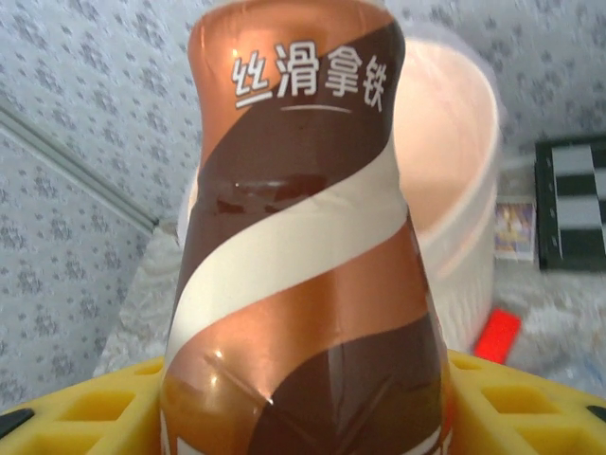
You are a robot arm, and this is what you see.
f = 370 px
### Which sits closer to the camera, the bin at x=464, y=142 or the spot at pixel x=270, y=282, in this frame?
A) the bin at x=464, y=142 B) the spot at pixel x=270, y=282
B) the spot at pixel x=270, y=282

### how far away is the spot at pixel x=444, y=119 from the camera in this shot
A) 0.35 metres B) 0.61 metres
A) 0.35 metres

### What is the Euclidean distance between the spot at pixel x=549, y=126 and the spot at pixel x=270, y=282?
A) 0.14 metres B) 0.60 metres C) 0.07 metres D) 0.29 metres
B) 0.60 metres

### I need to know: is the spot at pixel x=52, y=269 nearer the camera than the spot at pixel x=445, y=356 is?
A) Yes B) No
B) No

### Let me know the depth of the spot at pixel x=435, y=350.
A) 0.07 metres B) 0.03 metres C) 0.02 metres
A) 0.07 metres

